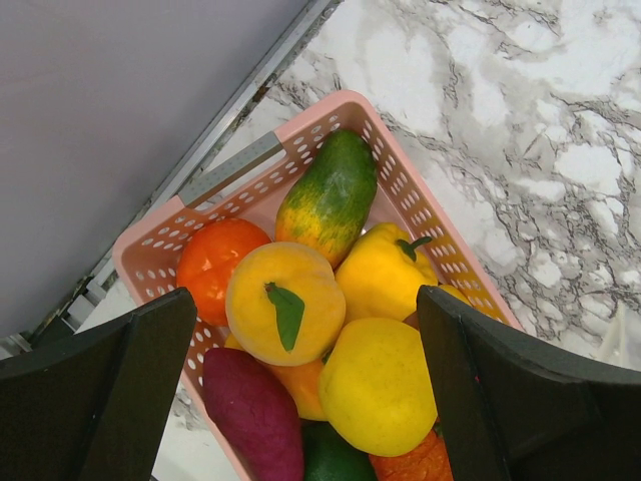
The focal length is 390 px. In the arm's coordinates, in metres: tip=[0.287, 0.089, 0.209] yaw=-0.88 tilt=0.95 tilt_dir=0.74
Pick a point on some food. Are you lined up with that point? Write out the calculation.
Food: pixel (324, 212)
Spot straight below the gripper: (320, 287)
Error right in the picture ≈ -0.001 m
Error up in the picture ≈ 0.052 m
Picture right, in the arm's axes = (cos(yaw), sin(yaw)) = (cos(-0.88), sin(-0.88)) = (0.637, -0.771)
Picture up, in the arm's axes = (-sin(yaw), cos(yaw)) = (0.771, 0.637)
Move = error right × picture right + error up × picture up = -0.001 × (0.637, -0.771) + 0.052 × (0.771, 0.637) = (0.039, 0.034) m
Target = tip + move = (0.287, 0.089) + (0.039, 0.034) = (0.326, 0.123) m
Distance to move = √(0.039² + 0.034²) = 0.052 m
Lined up (within 0.02 m)? 0.052 ≥ 0.02, so no
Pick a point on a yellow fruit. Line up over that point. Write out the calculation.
Yellow fruit: pixel (375, 386)
Spot straight below the gripper: (320, 287)
Error right in the picture ≈ 0.030 m
Error up in the picture ≈ -0.053 m
Picture right, in the arm's axes = (cos(yaw), sin(yaw)) = (cos(-0.88), sin(-0.88)) = (0.637, -0.771)
Picture up, in the arm's axes = (-sin(yaw), cos(yaw)) = (0.771, 0.637)
Move = error right × picture right + error up × picture up = 0.030 × (0.637, -0.771) + (-0.053) × (0.771, 0.637) = (-0.022, -0.057) m
Target = tip + move = (0.287, 0.089) + (-0.022, -0.057) = (0.265, 0.032) m
Distance to move = √((-0.022)² + (-0.057)²) = 0.061 m
Lined up before the move (within 0.02 m)? 0.061 ≥ 0.02, so no
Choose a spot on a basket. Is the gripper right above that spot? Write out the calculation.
Basket: pixel (147, 248)
Spot straight below the gripper: (320, 287)
Error right in the picture ≈ -0.131 m
Error up in the picture ≈ 0.028 m
Picture right, in the arm's axes = (cos(yaw), sin(yaw)) = (cos(-0.88), sin(-0.88)) = (0.637, -0.771)
Picture up, in the arm's axes = (-sin(yaw), cos(yaw)) = (0.771, 0.637)
Move = error right × picture right + error up × picture up = -0.131 × (0.637, -0.771) + 0.028 × (0.771, 0.637) = (-0.062, 0.119) m
Target = tip + move = (0.287, 0.089) + (-0.062, 0.119) = (0.225, 0.208) m
Distance to move = √((-0.062)² + 0.119²) = 0.134 m
Lined up (within 0.02 m)? 0.134 ≥ 0.02, so no
